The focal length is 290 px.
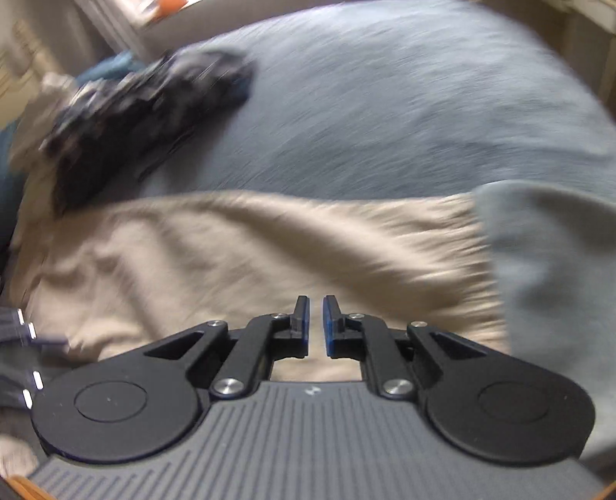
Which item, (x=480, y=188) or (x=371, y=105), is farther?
(x=371, y=105)

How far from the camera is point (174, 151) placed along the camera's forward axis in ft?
1.243

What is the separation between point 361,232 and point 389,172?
75 millimetres

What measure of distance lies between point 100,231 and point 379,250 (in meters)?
0.393

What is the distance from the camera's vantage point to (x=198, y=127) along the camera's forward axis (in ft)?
1.328

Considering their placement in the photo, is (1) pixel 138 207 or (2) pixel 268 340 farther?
(1) pixel 138 207

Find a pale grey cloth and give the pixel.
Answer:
(551,269)

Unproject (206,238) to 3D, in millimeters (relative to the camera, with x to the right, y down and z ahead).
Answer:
(-106, -12, 272)

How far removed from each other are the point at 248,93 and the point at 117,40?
4.950ft

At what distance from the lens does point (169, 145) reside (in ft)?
1.223

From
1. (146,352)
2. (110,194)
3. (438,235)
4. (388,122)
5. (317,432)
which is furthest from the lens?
(110,194)

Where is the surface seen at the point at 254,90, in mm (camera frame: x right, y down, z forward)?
(-100, -276, 434)

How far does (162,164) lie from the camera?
38.4 cm

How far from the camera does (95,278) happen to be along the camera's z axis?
290 mm

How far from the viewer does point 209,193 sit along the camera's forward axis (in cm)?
31.1

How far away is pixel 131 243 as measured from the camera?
12.12 inches

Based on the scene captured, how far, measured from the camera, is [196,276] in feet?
0.833

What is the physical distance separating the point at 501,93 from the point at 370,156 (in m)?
0.230
